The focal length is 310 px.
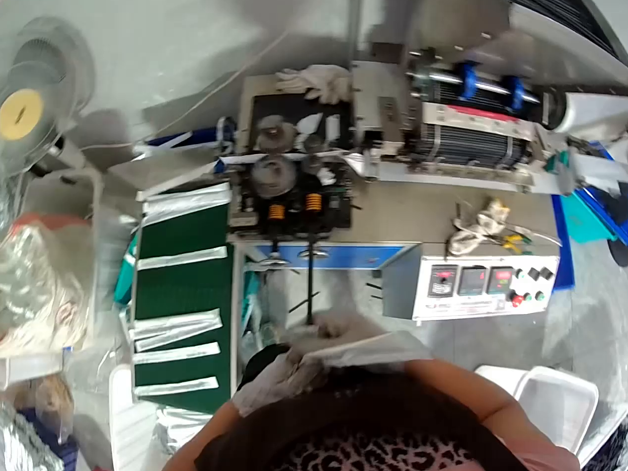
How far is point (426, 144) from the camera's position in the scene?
0.571 meters

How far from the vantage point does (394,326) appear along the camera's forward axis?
1.130 meters

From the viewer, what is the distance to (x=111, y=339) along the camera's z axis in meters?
1.156

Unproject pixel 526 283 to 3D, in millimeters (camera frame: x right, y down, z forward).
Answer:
(571, 119, 665)

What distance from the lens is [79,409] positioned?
1.046 meters

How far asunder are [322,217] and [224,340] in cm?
41.2

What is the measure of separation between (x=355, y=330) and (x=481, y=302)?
1.737 feet

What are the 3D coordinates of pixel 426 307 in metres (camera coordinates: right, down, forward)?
(0.274, 0.171, 0.692)

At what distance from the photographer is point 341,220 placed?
0.666 meters

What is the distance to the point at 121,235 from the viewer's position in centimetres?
108.7

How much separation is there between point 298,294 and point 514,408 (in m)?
1.008

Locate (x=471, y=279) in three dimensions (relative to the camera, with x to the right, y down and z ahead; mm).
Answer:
(384, 102, 669)

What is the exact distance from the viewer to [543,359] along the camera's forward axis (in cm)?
110.2

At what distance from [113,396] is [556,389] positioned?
5.786ft

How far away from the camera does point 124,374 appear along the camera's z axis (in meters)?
0.796

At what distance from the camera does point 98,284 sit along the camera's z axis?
2.874ft
